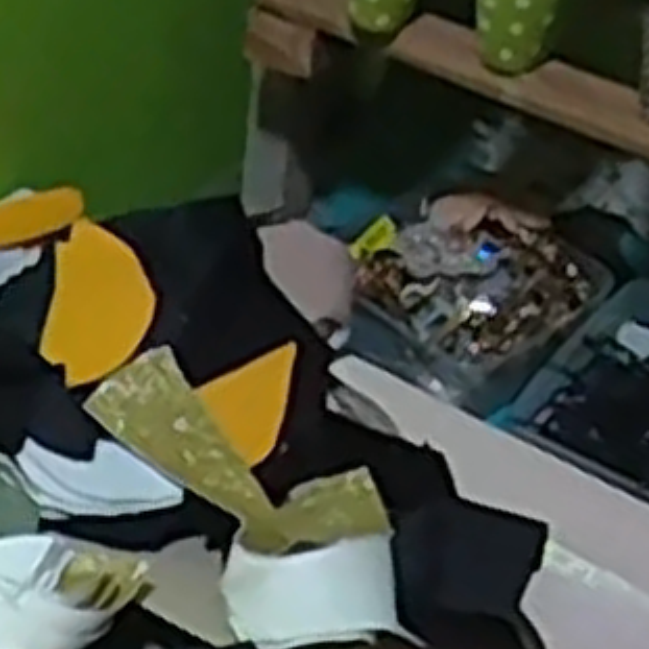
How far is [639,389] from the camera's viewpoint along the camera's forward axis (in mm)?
1009

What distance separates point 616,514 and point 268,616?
0.257 metres

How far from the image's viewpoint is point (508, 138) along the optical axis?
1.298 metres

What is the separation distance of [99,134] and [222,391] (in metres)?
0.317

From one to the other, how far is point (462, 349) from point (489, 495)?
0.834ft

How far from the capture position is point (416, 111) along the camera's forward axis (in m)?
1.303

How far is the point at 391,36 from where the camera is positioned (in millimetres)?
932

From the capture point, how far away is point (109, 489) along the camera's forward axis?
68.4cm

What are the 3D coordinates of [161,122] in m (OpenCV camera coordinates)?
(-0.110, -0.136, 1.028)

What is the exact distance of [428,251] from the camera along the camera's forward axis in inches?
41.90

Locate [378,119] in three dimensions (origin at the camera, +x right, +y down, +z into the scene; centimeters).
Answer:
(4.4, -17.2, 130.9)

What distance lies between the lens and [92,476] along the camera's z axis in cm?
68.2

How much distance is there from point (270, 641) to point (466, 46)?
435 millimetres

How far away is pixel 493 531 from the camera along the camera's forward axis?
76.2 centimetres

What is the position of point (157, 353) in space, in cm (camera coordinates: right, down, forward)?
(-7.9, 1.4, 71.3)

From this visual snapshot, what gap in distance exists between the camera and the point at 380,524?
70.5cm
